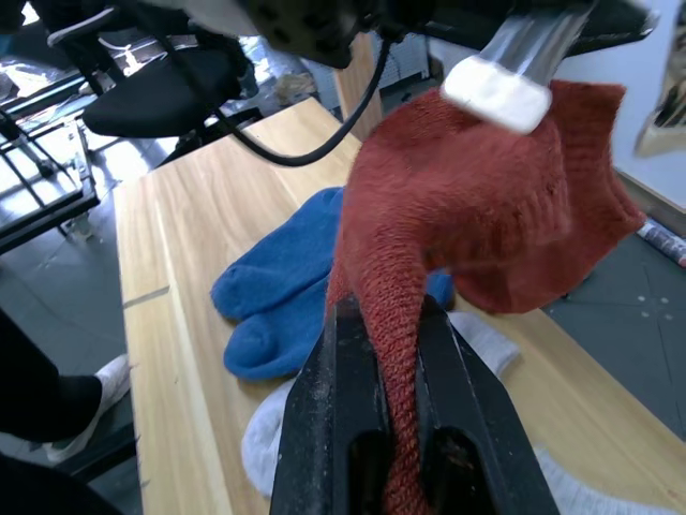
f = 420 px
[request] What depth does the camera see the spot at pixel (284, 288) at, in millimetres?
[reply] about 360 mm
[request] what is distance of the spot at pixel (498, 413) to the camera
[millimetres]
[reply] about 60 mm
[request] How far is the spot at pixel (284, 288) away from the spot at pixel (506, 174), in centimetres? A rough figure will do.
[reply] about 29 cm
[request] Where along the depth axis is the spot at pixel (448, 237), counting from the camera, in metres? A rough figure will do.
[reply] about 0.09 m
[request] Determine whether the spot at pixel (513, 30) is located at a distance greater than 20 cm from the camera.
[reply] no
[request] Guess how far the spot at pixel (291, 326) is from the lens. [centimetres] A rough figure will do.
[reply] about 34 cm
